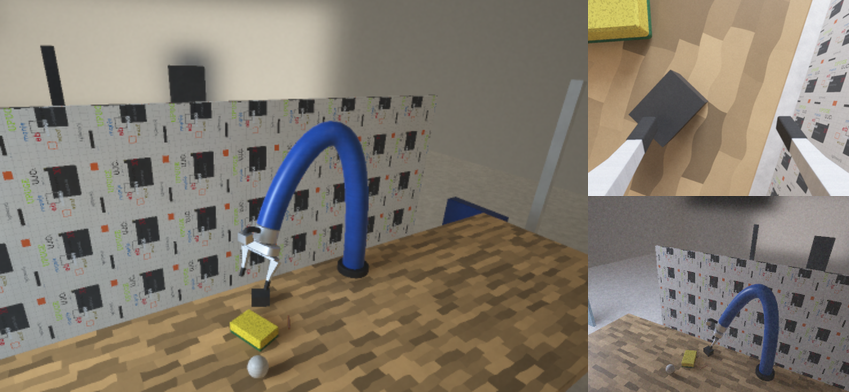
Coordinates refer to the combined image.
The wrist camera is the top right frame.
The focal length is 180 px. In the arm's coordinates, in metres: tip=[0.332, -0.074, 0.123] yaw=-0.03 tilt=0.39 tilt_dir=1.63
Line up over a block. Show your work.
Block: pixel (670, 106)
Spot straight below the gripper: (718, 116)
Error right in the picture ≈ -0.034 m
Error up in the picture ≈ 0.011 m
Picture right, in the arm's axes = (cos(yaw), sin(yaw)) = (cos(-0.03), sin(-0.03)) = (1.000, -0.030)
Picture up, in the arm's axes = (-sin(yaw), cos(yaw)) = (0.030, 1.000)
Move = error right · picture right + error up · picture up = -0.034 · (1.000, -0.030) + 0.011 · (0.030, 1.000) = (-0.034, 0.012) m
New position = tip + move = (0.332, -0.074) + (-0.034, 0.012) = (0.298, -0.062) m
Length of the move = √((-0.034)² + 0.012²) = 0.036 m
Lined up to begin with (within 0.02 m)? 0.036 ≥ 0.02, so no
